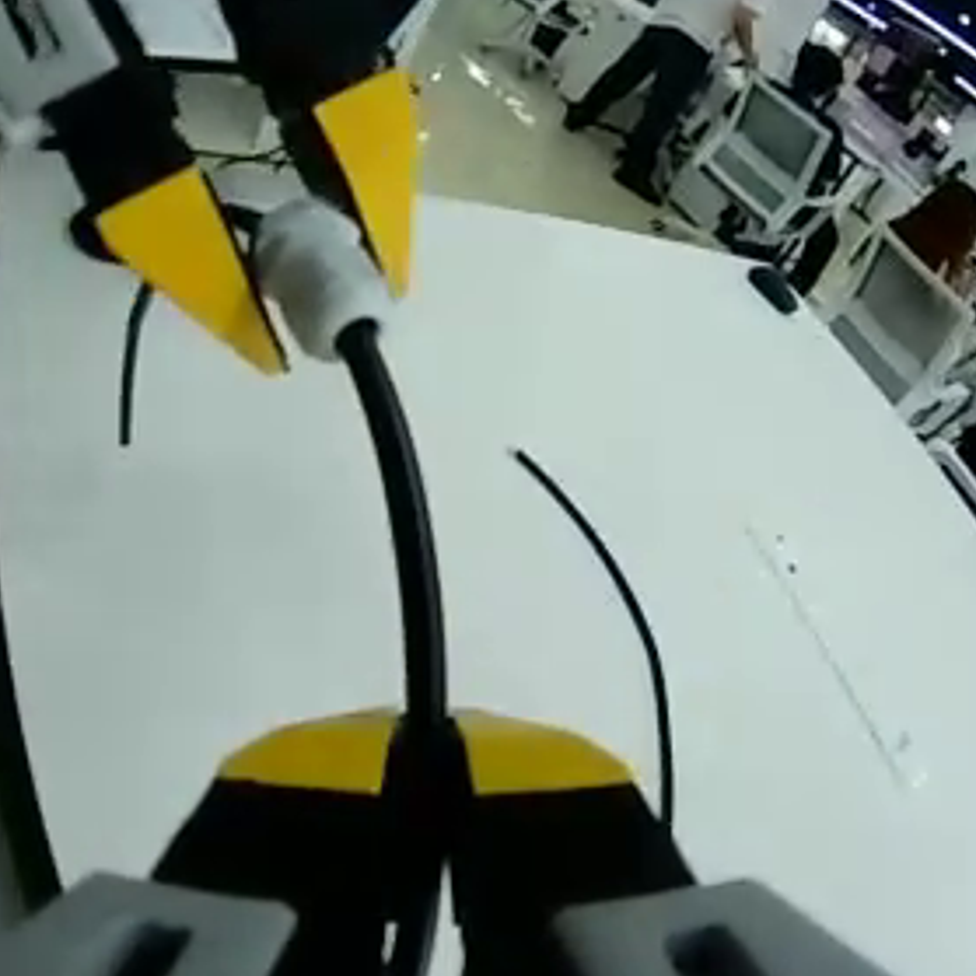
- Determine whether the gland is narrower than 40 mm. Write 1 for yes and 0 for no.
- 1
- I'd like the distance from the camera to the gland. Use mm.
- 134 mm
